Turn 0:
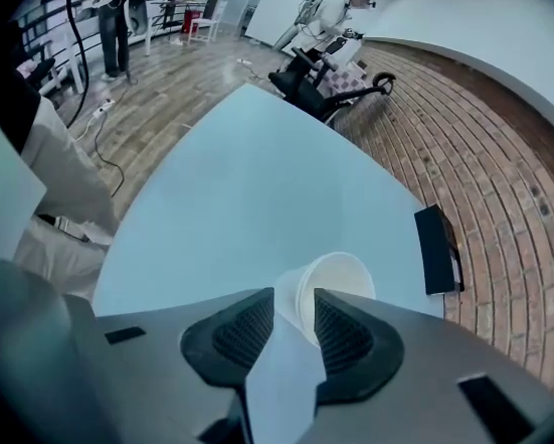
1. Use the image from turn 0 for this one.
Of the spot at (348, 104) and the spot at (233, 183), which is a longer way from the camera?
spot at (348, 104)
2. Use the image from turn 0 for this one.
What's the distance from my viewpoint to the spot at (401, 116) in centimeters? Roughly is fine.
70
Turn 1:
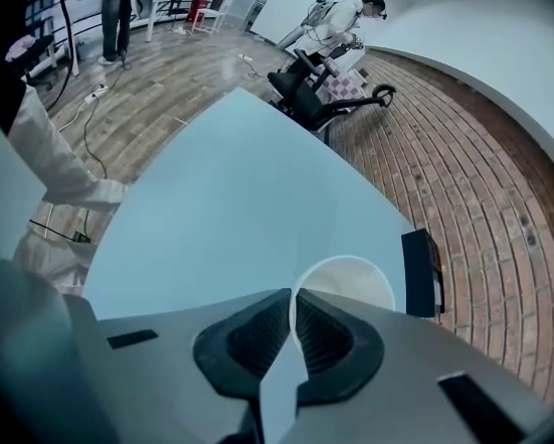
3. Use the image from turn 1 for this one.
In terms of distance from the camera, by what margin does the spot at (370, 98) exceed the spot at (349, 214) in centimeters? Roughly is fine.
39
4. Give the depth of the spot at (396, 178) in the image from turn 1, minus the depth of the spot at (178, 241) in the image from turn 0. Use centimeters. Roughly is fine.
52
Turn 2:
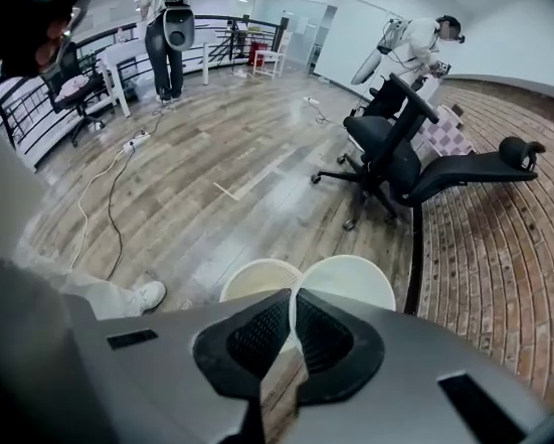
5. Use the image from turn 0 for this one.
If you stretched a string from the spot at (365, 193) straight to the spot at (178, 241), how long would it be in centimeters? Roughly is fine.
35
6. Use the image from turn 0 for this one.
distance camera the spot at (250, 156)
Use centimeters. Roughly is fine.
22
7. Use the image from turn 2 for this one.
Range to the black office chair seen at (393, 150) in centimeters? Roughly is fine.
48
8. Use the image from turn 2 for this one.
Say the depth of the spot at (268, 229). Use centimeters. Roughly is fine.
79
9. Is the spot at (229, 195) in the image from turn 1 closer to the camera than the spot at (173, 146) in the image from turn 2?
yes
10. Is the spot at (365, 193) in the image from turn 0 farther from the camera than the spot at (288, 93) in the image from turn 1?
no
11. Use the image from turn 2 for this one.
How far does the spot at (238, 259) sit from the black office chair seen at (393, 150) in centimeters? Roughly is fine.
84
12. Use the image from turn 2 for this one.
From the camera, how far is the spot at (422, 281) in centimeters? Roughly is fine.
65
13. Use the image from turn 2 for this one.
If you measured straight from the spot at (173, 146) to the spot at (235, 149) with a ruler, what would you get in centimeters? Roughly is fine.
47
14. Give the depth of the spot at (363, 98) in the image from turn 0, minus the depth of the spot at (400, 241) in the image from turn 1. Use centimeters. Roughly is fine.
85
